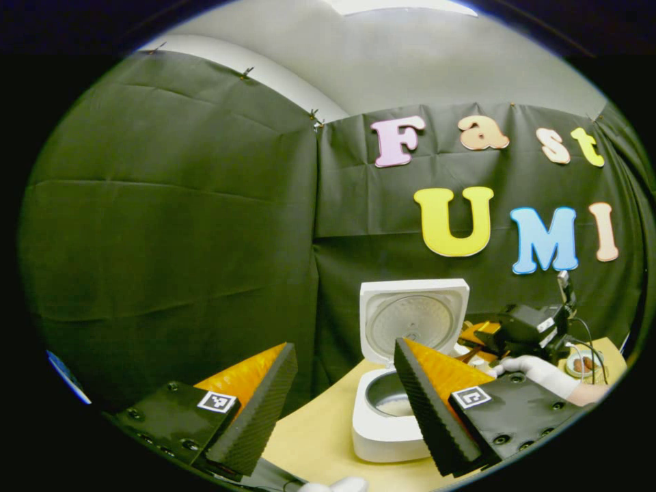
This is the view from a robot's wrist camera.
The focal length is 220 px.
In this photo, of the point at <225, 185> and the point at <305, 344>, the one closer to the camera is the point at <225, 185>.
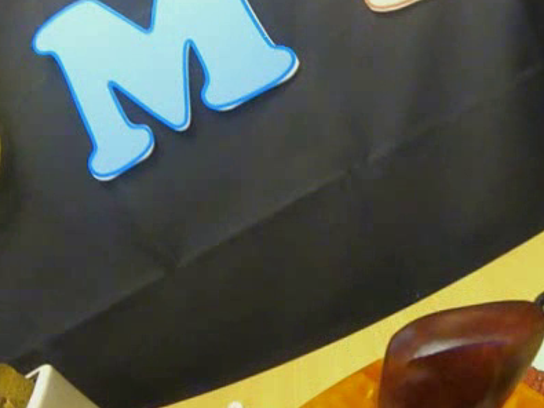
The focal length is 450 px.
In this photo, of the point at <102, 160> and the dark wooden spoon @ <457, 375>, the one closer to the camera is the dark wooden spoon @ <457, 375>.
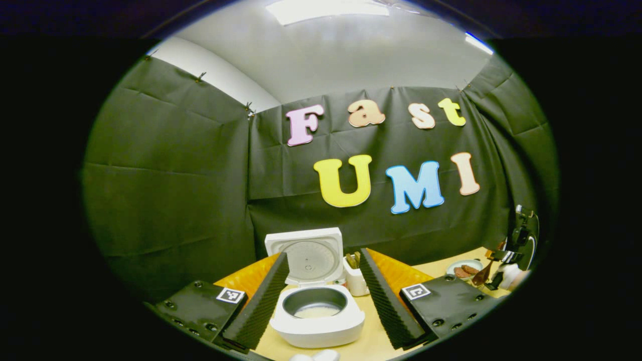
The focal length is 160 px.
In this photo, of the white chopstick holder @ <355, 282> and the point at <230, 254>, the one closer to the camera is the white chopstick holder @ <355, 282>.
